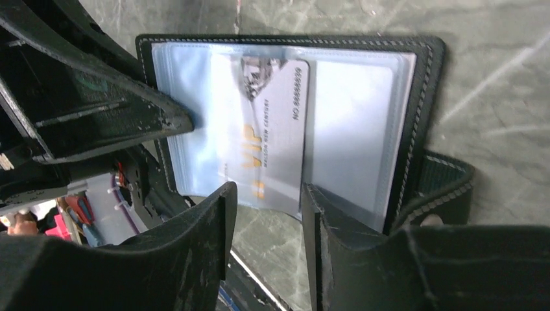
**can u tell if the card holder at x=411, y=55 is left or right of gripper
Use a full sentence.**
The card holder at x=411, y=55 is positioned to the gripper's right.

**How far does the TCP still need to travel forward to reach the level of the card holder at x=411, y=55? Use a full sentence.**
Measured along the approach axis, the fingertips are short of the card holder at x=411, y=55 by 0.3 inches.

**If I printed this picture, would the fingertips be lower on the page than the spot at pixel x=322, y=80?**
Yes.

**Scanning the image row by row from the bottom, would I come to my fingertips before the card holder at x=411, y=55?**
Yes.

